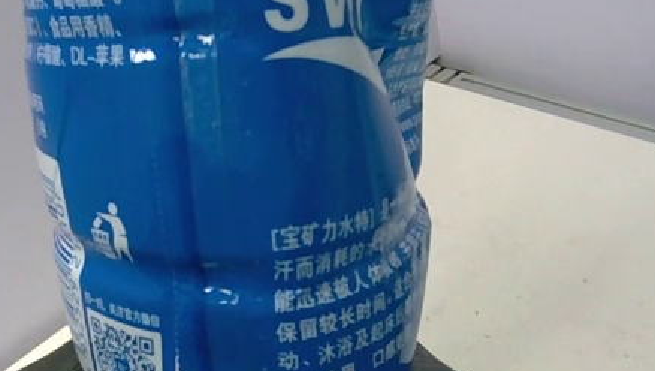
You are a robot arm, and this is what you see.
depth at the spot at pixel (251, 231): 3.0 inches
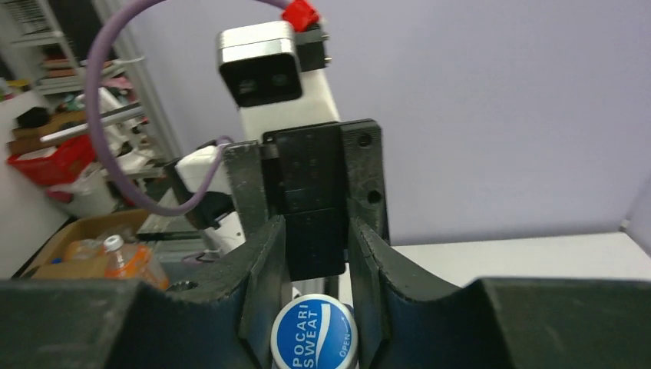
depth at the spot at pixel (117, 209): 100.9 inches
